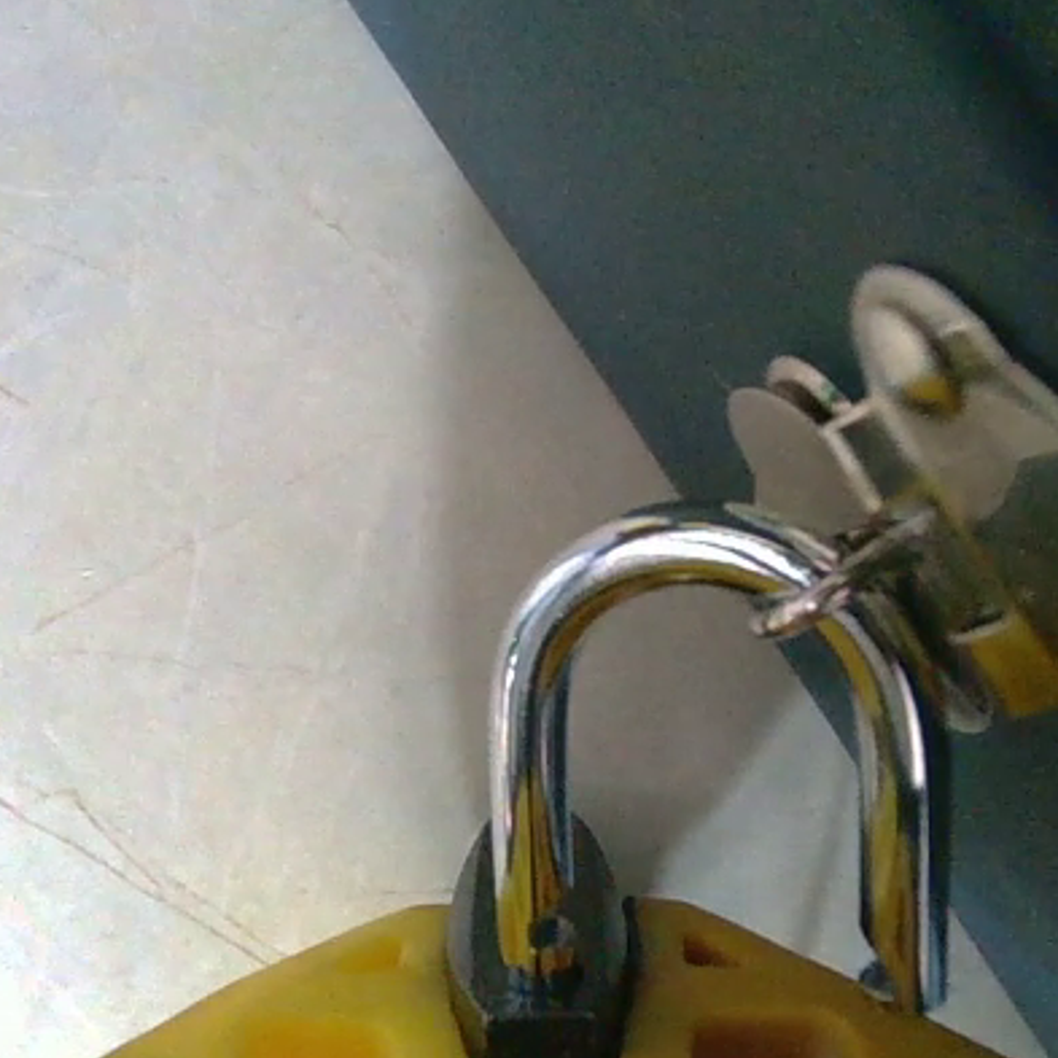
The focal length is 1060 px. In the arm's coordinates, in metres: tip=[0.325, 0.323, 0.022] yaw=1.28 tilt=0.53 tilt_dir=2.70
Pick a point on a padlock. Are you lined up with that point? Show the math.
Padlock: pixel (542, 1005)
Going straight down, the gripper lands at: (545, 973)
Offset right in the image ≈ -0.002 m
Offset up in the image ≈ 0.005 m, after correcting for the viewing angle (in raw pixels, the point is below the landing spot)
Image right, in the arm's axes = (cos(yaw), sin(yaw)) = (cos(1.28), sin(1.28)) = (0.287, 0.958)
Image up, in the arm's axes = (-sin(yaw), cos(yaw)) = (-0.958, 0.287)
Move = offset right × image right + offset up × image up = -0.002 × (0.287, 0.958) + 0.005 × (-0.958, 0.287) = (-0.005, 0.000) m
New position = tip + move = (0.325, 0.323) + (-0.005, 0.000) = (0.320, 0.323) m
Length of the move = √((-0.005)² + 0.000²) = 0.005 m
Lined up (within 0.02 m)? 0.005 < 0.02, so yes
